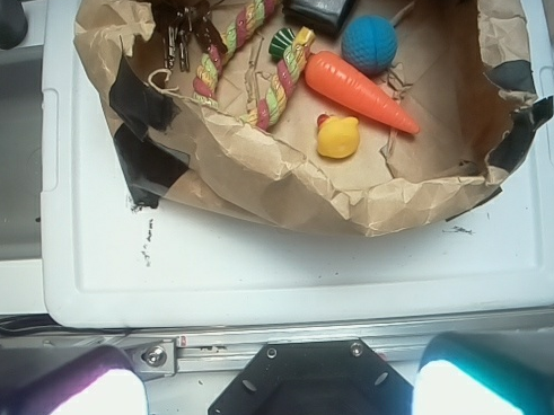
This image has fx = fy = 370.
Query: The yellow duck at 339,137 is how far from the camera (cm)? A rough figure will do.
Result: 27 centimetres
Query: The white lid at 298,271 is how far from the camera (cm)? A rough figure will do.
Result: 28 centimetres
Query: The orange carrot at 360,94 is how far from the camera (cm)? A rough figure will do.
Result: 27 centimetres
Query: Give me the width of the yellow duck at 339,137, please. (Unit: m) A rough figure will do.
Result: 0.03 metres
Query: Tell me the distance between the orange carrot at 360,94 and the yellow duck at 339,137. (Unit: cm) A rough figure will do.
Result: 4 centimetres
